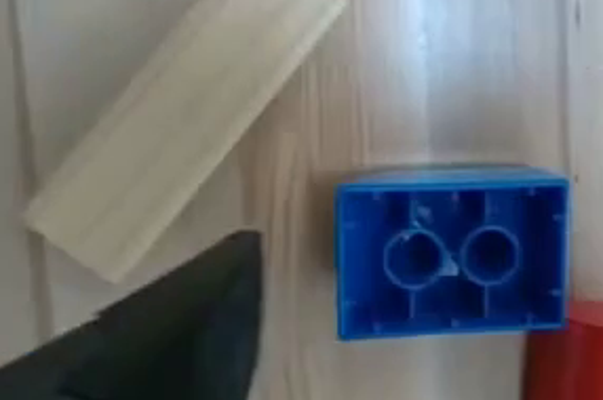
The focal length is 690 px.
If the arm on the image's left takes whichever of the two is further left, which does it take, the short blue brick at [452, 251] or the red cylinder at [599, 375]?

the short blue brick

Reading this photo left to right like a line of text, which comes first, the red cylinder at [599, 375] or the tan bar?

the tan bar

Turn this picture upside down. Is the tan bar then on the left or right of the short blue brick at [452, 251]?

right

